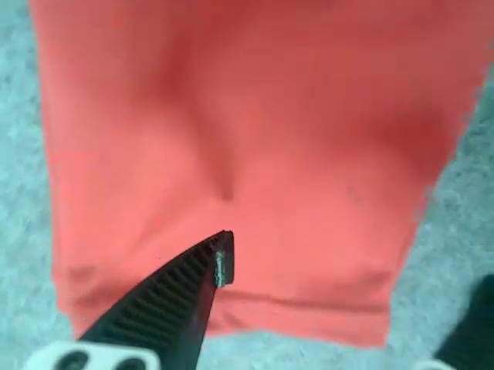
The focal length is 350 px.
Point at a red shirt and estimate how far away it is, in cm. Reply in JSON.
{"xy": [231, 138], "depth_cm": 14.7}
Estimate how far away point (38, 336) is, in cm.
20.0
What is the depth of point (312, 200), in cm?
16.0
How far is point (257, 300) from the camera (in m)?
0.186
